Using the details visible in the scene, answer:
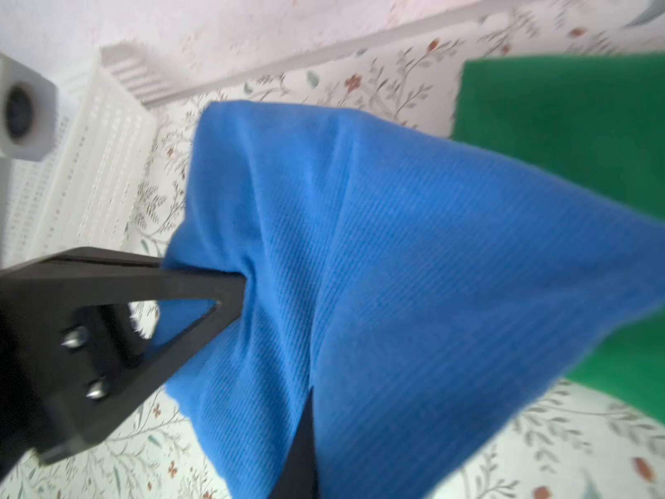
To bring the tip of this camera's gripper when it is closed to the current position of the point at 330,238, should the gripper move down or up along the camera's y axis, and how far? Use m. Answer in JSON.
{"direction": "up", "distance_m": 0.052}

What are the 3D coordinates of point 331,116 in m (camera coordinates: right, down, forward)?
(0.000, -0.050, 0.111)

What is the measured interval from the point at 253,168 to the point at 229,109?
0.041m

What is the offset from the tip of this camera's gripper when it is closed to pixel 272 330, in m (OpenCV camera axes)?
(-0.027, -0.017, 0.021)

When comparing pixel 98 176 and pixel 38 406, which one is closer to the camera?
pixel 38 406

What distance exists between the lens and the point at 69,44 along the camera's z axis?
1.436 ft

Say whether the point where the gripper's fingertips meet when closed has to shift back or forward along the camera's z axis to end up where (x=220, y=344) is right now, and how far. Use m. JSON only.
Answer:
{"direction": "forward", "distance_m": 0.035}

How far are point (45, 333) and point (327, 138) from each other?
0.119 meters

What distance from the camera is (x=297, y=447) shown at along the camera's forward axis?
0.064 meters

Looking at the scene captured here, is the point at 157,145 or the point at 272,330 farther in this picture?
the point at 157,145

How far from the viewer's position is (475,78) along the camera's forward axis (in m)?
0.176

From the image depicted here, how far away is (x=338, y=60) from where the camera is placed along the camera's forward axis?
11.70 inches

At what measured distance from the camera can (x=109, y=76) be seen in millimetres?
386

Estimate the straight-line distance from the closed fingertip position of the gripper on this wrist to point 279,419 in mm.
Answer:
29

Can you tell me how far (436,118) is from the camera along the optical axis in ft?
0.752

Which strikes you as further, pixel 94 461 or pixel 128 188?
pixel 128 188

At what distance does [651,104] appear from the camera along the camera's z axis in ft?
0.423

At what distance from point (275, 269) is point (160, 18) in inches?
16.72

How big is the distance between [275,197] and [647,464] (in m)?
0.223

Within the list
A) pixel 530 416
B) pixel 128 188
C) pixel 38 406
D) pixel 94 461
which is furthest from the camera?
pixel 128 188

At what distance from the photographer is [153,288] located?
0.389 feet

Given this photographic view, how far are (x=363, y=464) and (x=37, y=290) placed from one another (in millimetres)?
117

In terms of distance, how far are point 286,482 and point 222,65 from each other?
488 millimetres

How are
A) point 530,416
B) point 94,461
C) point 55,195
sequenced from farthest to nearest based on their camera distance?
1. point 94,461
2. point 55,195
3. point 530,416

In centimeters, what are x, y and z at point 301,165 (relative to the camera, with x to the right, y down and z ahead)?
(-1.2, -3.2, 11.1)

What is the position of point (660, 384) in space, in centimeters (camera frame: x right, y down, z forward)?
(14.7, 5.6, 12.0)

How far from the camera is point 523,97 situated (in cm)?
15.9
